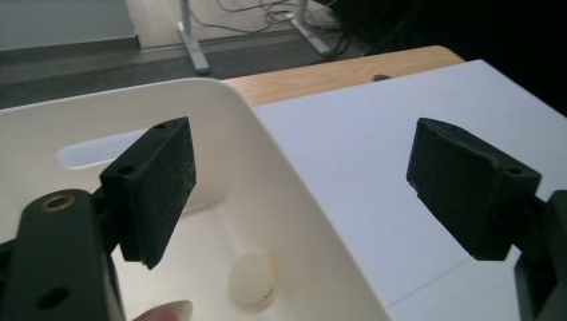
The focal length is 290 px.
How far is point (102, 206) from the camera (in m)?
0.073
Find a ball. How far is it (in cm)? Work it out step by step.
Location: (252, 277)
Edge pixels: (252, 252), (252, 304)
Size in the image = 304 − 252 = 52 px
Real size ≈ 4.1 cm
Distance from the camera = focal length × real size / size in the image = 290 × 4.1 / 52 = 22.9 cm
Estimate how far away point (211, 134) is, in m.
0.252
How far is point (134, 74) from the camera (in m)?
1.507
